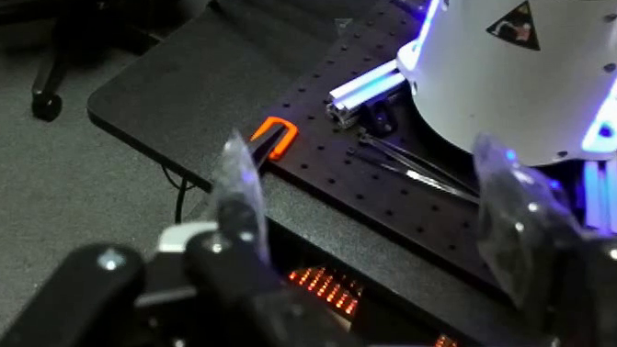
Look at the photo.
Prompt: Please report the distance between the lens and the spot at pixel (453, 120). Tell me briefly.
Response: Maybe 54.4 centimeters.

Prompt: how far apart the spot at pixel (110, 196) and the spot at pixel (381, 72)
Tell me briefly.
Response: Close to 104.7 centimeters.

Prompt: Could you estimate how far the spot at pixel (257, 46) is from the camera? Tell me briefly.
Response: Roughly 65.3 centimeters from the viewpoint.

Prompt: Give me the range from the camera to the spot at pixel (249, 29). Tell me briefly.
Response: 67.0 centimeters.

